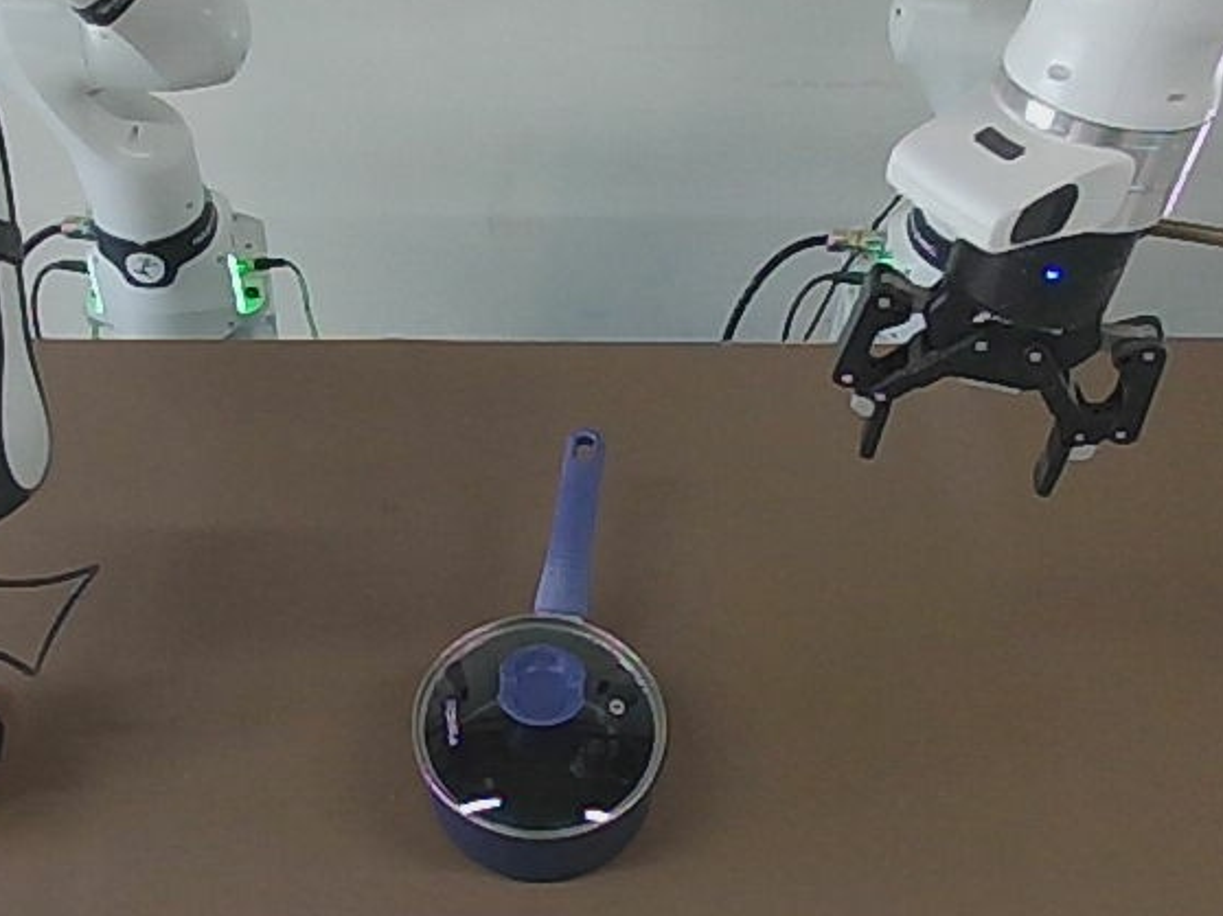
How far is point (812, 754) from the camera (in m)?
0.993
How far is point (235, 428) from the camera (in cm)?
117.5
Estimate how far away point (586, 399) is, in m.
1.206
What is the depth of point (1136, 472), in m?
1.146
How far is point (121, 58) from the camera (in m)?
1.112
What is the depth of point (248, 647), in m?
1.042
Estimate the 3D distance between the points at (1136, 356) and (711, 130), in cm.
129.8
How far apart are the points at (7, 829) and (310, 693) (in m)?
0.231
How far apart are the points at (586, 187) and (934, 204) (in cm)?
141.3
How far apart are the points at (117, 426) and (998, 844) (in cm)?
79.9
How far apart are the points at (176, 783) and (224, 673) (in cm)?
9.7
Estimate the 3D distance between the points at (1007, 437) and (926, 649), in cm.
24.1
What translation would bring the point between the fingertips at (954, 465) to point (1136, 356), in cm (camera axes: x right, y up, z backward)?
6.0, 4.4, 8.1
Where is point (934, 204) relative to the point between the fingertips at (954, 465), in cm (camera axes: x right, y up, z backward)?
-5.9, 9.1, 16.4
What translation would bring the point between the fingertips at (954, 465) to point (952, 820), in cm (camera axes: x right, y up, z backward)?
7.8, -23.1, -25.4
